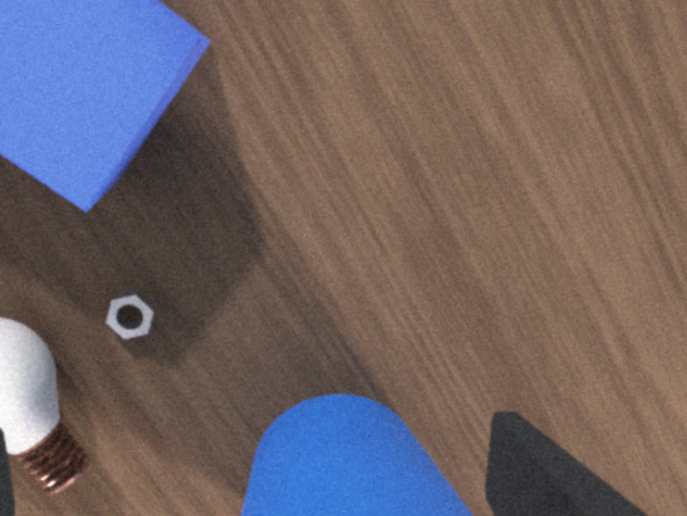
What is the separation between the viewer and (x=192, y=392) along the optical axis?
22.0 cm

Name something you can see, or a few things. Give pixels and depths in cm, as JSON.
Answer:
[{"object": "block", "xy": [11, 33], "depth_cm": 14.7}, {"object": "nut", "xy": [122, 322], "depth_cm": 20.7}, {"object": "bulb", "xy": [5, 394], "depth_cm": 17.8}]

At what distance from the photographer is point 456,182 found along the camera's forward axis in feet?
0.696

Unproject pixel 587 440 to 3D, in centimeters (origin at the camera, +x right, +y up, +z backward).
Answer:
(8.2, -6.2, -24.3)

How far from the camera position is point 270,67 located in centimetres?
19.6

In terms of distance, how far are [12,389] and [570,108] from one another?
0.573ft

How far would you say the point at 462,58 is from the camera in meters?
0.203

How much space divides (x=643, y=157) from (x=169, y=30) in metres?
0.143

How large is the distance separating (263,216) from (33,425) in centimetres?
8.9

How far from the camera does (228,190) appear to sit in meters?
0.204

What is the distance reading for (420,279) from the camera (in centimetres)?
21.9

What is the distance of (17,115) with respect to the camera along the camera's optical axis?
152 millimetres

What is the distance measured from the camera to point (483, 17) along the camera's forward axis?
200 millimetres

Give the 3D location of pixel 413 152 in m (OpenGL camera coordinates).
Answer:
(0.020, 0.030, -0.208)
